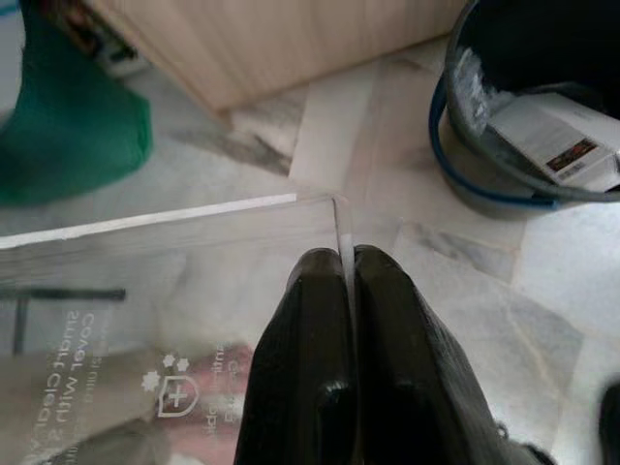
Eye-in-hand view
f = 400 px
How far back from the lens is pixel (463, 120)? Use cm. around 46.9 centimetres
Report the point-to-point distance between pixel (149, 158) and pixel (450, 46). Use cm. around 65.5 centimetres
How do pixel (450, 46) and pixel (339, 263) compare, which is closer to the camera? pixel (339, 263)
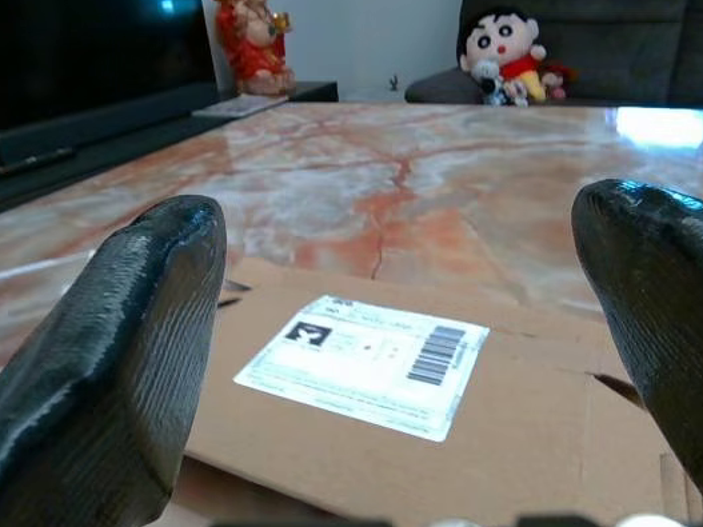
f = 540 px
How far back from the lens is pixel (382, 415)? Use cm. around 22.1 centimetres
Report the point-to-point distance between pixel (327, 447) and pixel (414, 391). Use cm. around 4.8 centimetres
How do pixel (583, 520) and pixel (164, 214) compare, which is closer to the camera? pixel (583, 520)
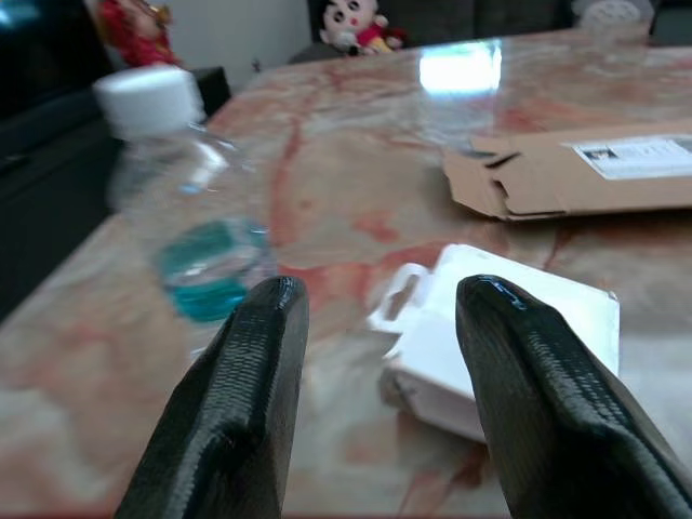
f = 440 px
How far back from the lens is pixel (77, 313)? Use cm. around 27.4 centimetres
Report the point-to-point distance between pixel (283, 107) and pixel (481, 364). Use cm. around 60.2 centimetres
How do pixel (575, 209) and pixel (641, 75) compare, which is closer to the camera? pixel (575, 209)
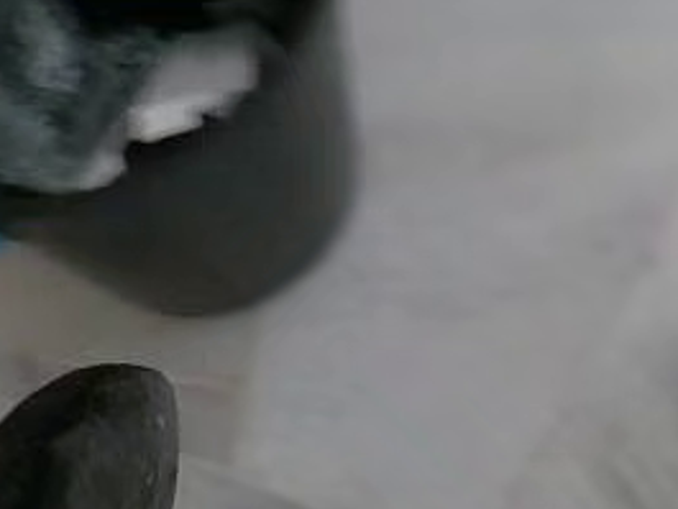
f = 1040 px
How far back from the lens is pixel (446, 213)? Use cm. around 77.8 centimetres
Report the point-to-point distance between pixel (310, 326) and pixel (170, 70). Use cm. around 20.7 centimetres
